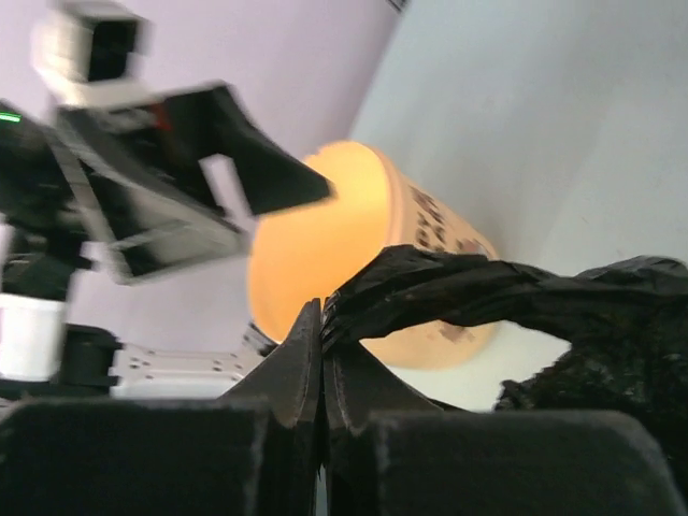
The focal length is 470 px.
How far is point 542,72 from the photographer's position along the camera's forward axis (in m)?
0.66

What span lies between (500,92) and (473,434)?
75.5cm

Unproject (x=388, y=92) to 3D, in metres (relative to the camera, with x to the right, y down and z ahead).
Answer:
(0.087, -0.324, 0.913)

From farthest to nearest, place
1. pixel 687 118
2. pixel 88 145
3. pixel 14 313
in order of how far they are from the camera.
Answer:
pixel 687 118, pixel 14 313, pixel 88 145

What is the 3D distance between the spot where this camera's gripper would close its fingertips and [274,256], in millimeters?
449

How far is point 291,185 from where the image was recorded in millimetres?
320

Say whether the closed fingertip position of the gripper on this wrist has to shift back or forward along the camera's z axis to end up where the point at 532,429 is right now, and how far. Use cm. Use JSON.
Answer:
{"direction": "back", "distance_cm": 11.6}

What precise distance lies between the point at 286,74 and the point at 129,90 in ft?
2.21

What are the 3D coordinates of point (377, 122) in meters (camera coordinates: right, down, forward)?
(0.065, -0.265, 0.905)

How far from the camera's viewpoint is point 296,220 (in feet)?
1.98

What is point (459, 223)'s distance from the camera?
53.0cm

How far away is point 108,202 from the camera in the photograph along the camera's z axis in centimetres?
24.6

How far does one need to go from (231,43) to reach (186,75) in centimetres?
10.5

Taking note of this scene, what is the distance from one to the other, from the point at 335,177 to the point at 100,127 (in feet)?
1.16

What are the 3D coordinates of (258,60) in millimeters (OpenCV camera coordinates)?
(-162, -373, 869)

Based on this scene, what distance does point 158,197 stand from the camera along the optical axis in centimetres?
23.7

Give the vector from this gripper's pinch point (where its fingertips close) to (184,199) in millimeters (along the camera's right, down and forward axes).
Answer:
(-76, -48, 90)

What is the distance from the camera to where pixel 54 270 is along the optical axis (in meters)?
0.36

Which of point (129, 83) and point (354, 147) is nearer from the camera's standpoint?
point (129, 83)

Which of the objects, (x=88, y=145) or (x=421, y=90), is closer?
(x=88, y=145)

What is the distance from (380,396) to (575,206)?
559 mm

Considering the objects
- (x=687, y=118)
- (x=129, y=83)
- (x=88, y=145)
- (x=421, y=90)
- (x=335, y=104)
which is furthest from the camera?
(x=335, y=104)

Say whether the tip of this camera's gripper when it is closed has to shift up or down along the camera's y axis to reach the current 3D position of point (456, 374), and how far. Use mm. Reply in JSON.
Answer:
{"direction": "down", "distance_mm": 133}

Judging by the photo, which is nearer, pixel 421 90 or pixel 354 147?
pixel 354 147

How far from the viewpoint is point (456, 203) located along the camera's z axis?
69.5 cm

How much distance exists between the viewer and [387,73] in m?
0.93

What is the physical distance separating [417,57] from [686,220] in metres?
0.57
